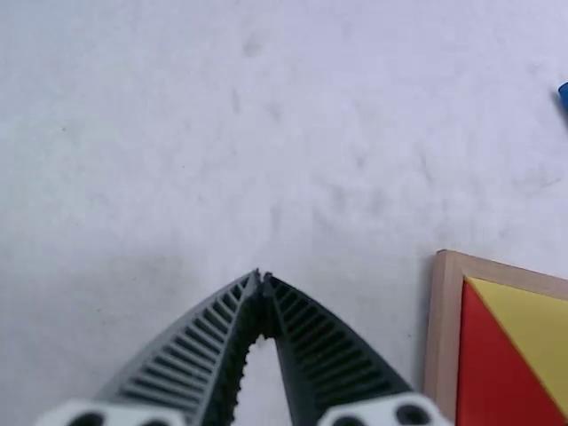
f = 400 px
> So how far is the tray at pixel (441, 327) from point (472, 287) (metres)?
0.021m
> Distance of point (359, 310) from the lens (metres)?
0.155m
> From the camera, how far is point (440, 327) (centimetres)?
14.9cm
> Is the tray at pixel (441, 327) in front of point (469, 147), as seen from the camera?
yes
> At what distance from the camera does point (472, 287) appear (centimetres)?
15.5cm
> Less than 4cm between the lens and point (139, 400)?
no
